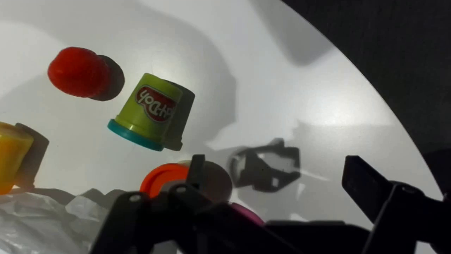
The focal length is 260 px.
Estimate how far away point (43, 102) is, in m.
0.259
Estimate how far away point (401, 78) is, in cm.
92.7
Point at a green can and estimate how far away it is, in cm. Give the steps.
Position in the image: (141, 122)
Edge pixels: (133, 142), (161, 79)
Size in pixels = sqrt((161 - 133)**2 + (142 - 79)**2) = 69 px
True size ~ 5.6 cm
Distance from the camera = focal length * true size / size in pixels = 260 * 5.6 / 69 = 21.1 cm
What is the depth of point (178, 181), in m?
0.206
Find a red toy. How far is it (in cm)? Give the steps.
Position in the image: (79, 70)
Edge pixels: (72, 95), (87, 49)
Size in pixels = sqrt((87 - 72)**2 + (95 - 49)**2) = 48 px
True size ~ 4.1 cm
Distance from the camera = focal length * true size / size in pixels = 260 * 4.1 / 48 = 22.2 cm
